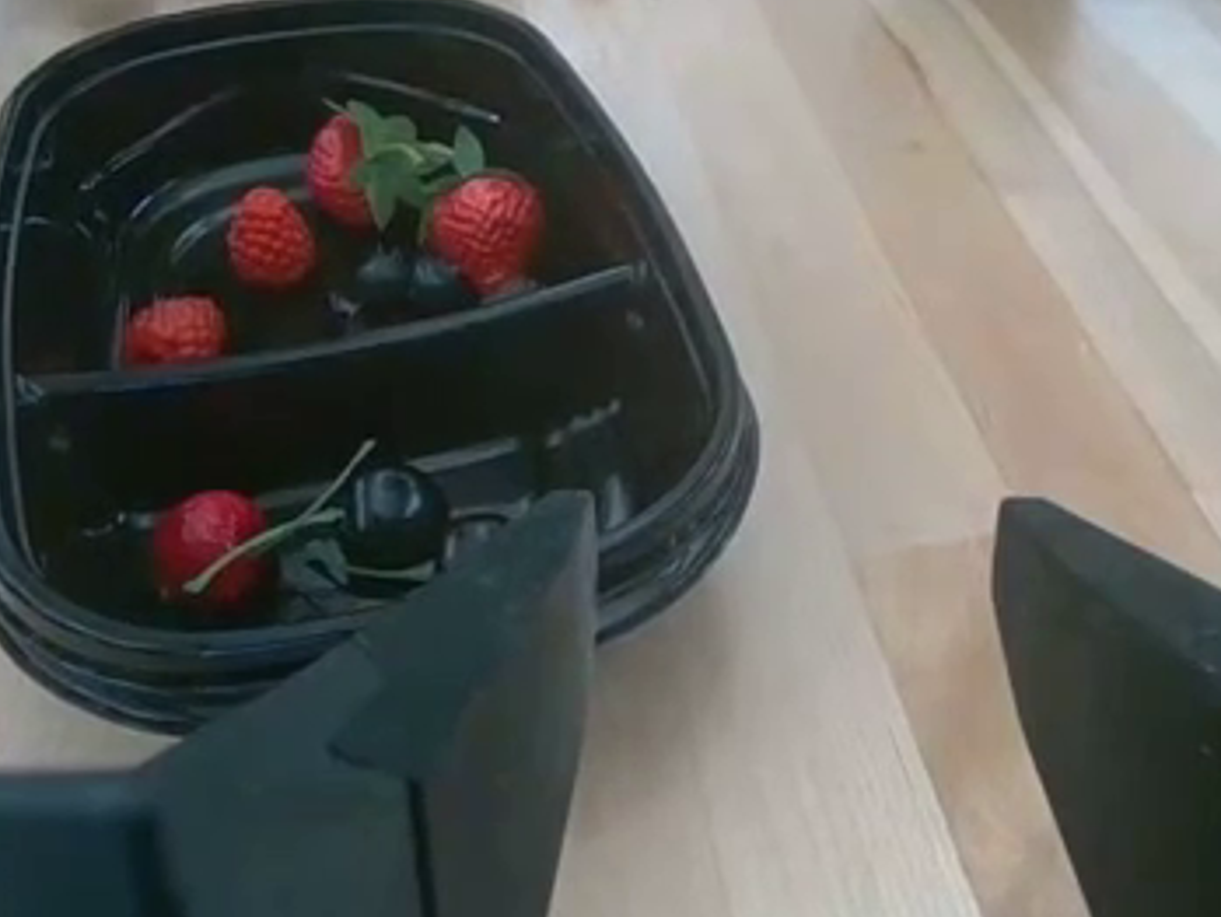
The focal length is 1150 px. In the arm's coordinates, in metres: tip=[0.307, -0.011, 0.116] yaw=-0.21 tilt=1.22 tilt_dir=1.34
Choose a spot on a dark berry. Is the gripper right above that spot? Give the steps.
Dark berry: pixel (390, 502)
Spot straight below the gripper: below the picture
Error right in the picture ≈ -0.067 m
Error up in the picture ≈ 0.095 m
Picture right, in the arm's axes = (cos(yaw), sin(yaw)) = (cos(-0.21), sin(-0.21)) = (0.978, -0.208)
Picture up, in the arm's axes = (-sin(yaw), cos(yaw)) = (0.208, 0.978)
Move = error right · picture right + error up · picture up = -0.067 · (0.978, -0.208) + 0.095 · (0.208, 0.978) = (-0.046, 0.107) m
Goal = tip + move = (0.307, -0.011) + (-0.046, 0.107) = (0.261, 0.096) m
Length of the move = √((-0.046)² + 0.107²) = 0.116 m
Lined up (within 0.02 m)? 0.116 ≥ 0.02, so no
